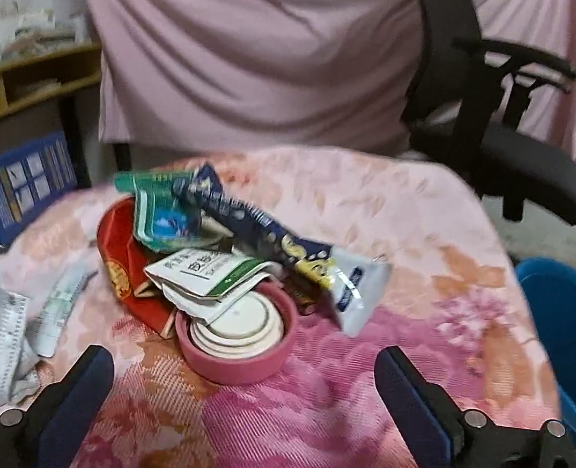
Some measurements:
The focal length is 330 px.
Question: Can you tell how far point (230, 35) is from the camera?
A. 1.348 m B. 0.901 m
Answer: B.

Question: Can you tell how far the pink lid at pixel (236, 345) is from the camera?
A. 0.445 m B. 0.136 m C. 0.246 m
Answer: B.

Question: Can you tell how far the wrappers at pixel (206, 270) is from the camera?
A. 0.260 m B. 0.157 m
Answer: B.

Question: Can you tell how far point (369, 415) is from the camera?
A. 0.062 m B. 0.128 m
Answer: B.

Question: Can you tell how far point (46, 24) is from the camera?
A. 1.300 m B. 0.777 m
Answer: B.

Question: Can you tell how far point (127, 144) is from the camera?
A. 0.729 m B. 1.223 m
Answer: B.

